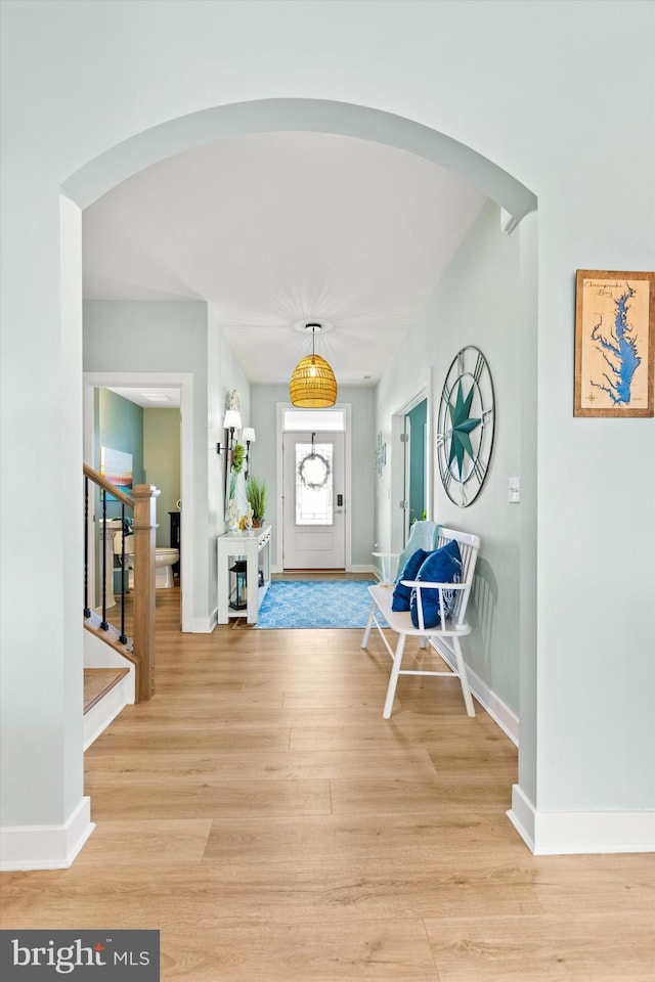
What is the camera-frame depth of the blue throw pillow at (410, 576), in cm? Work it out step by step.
Edges: (420, 548), (397, 612)
Actual size across the line of sight ≈ 40.8 cm
Size in the image = √((420 − 397)² + (612 − 548)²) = 68 px
Focal length ≈ 520 px
Depth = focal length × actual size ÷ size in the image = 520 × 40.8 ÷ 68 = 312.0 cm
